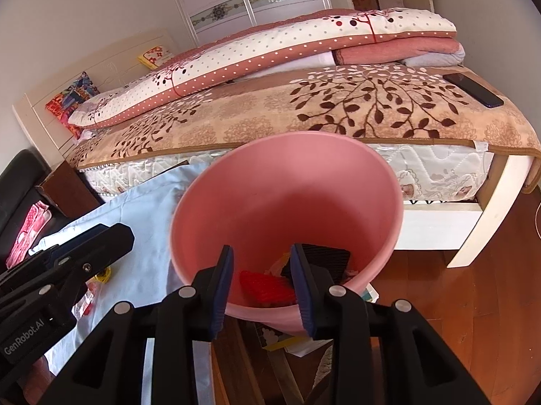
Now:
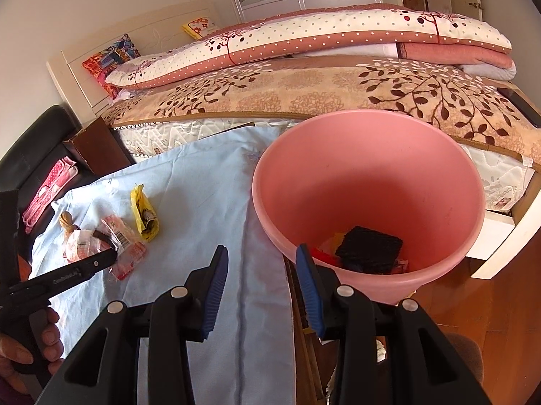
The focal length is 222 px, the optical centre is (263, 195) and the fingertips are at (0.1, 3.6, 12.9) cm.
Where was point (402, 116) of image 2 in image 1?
[320, 134]
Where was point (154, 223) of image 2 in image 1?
[107, 267]
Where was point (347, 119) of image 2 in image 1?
[266, 145]
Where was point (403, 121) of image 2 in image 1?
[321, 139]
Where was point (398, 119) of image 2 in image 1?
[316, 137]
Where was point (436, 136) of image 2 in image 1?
[354, 148]
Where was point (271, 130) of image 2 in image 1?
[202, 165]
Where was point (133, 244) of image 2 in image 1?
[93, 284]
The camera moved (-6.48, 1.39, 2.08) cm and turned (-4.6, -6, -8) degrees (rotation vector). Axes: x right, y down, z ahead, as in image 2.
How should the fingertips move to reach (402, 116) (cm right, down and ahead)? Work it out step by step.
In image 1: (320, 134)
Lens distortion: too large to triangulate
Depth ≈ 21.8 cm
Right of the camera ≈ 17.0 cm
Down from the camera ≈ -9.7 cm
From the fingertips = (right, down, depth) - fingertips = (17.0, -9.7, 21.8) - (0.1, 3.6, 12.9) = (16.9, -13.3, 8.9) cm
Between the fingers? no
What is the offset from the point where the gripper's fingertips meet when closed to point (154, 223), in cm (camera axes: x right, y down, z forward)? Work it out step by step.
In image 1: (107, 267)
Lens distortion: too large to triangulate
Depth ≈ 23.3 cm
Right of the camera ≈ -12.6 cm
Down from the camera ≈ 3.2 cm
From the fingertips = (right, down, depth) - fingertips = (-12.6, 3.2, 23.3) - (0.1, 3.6, 12.9) = (-12.7, -0.4, 10.4) cm
Between the fingers? no
